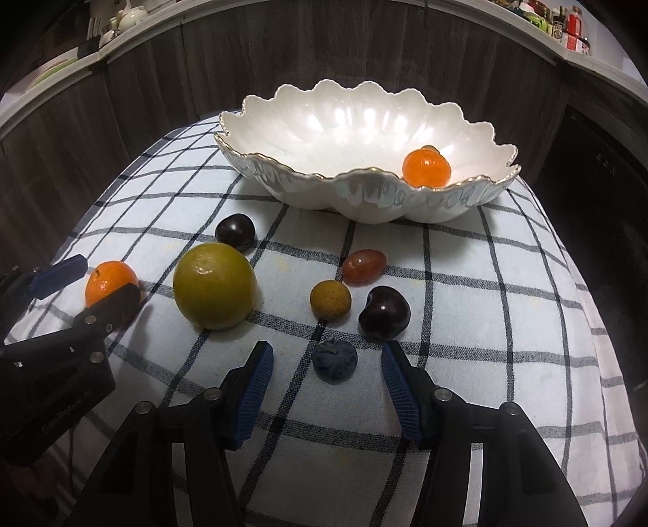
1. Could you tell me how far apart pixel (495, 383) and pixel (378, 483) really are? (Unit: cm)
9 centimetres.
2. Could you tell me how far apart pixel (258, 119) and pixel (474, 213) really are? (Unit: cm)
25 centimetres.
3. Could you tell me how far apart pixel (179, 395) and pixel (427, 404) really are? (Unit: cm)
12 centimetres.
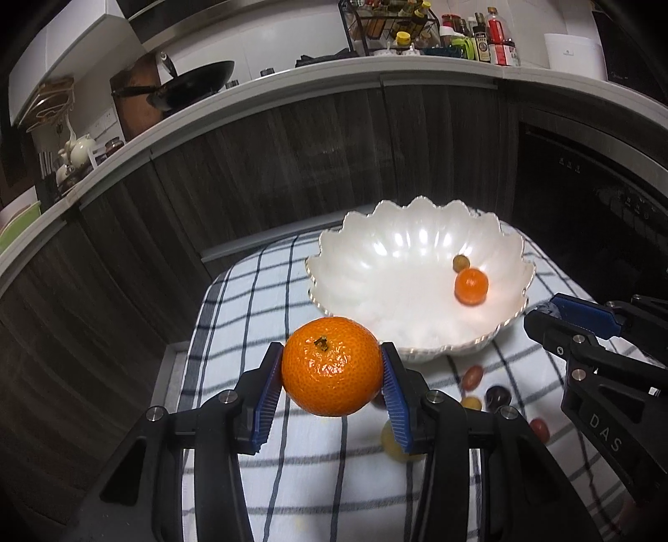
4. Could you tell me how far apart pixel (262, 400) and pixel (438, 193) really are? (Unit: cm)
73 centimetres.
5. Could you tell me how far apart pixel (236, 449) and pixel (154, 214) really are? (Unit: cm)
73 centimetres.
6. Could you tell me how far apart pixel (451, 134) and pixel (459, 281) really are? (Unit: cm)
50 centimetres.
